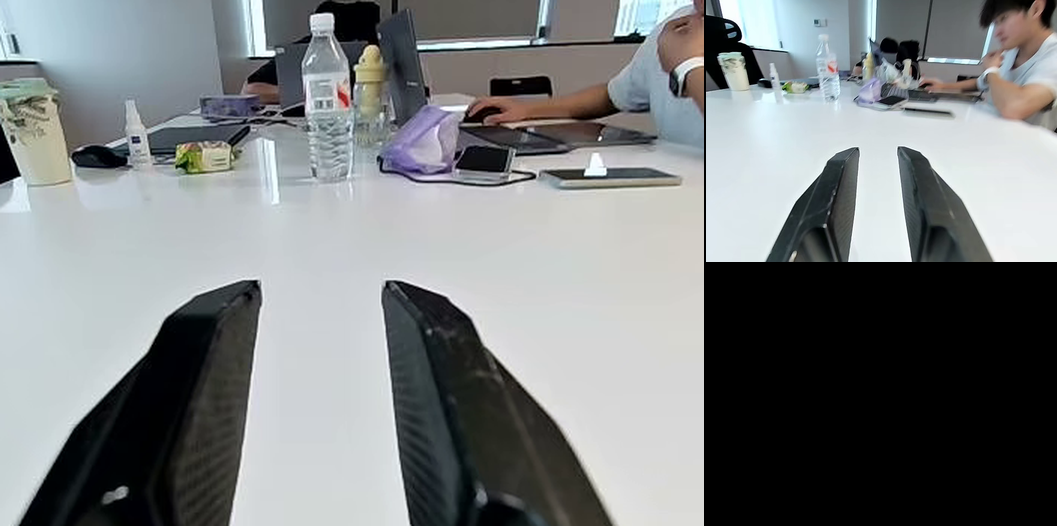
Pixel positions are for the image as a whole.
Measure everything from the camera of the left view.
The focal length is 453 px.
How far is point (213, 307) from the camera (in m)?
0.079
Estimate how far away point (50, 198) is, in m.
0.649
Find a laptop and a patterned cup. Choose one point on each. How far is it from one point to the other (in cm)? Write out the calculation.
Laptop: at (399, 56), depth ≈ 86.6 cm
Patterned cup: at (33, 127), depth ≈ 66.4 cm
Offset in the image plane ≈ 59.7 cm
Depth offset = 86.6 − 66.4 = 20.2 cm
Distance = √(offset in the image plane² + depth offset²) = √(59.7² + 20.2²) = 63.0 cm
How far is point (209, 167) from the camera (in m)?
0.763
